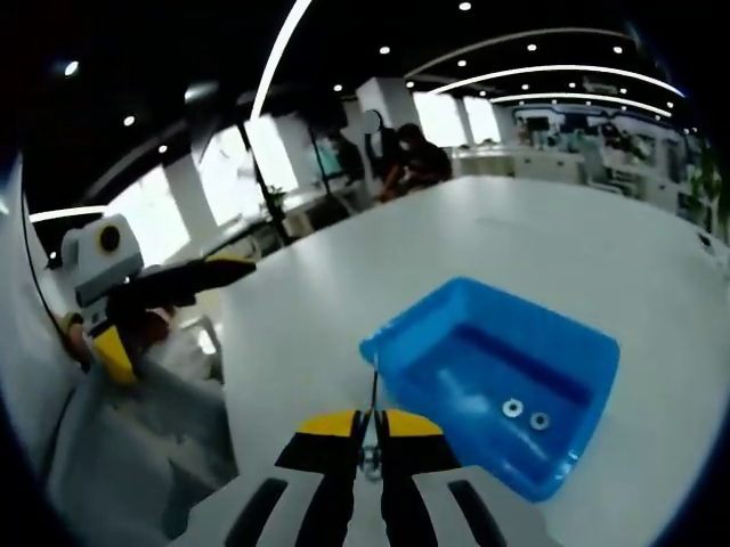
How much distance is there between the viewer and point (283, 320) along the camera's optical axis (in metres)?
0.36

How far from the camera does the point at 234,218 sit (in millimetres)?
3506

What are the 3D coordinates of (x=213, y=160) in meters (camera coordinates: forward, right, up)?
(2.964, -2.556, 2.191)

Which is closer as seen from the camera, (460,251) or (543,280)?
(543,280)

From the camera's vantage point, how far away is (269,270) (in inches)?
23.41

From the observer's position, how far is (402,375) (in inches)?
8.17

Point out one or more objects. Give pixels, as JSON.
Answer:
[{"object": "tweezers", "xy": [374, 392]}]

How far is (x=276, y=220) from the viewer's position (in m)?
0.87

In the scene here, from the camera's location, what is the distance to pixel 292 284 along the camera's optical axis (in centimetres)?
46.5

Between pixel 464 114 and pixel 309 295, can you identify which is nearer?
pixel 309 295

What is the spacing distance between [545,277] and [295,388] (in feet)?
1.10

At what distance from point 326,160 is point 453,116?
428.4 cm

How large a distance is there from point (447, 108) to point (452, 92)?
537mm

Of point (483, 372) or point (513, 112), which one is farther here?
point (513, 112)

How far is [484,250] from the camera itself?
364 mm

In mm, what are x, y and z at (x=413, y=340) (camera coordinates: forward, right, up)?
(210, 40, -43)

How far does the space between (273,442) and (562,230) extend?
1.831 ft

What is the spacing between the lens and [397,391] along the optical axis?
0.17 metres
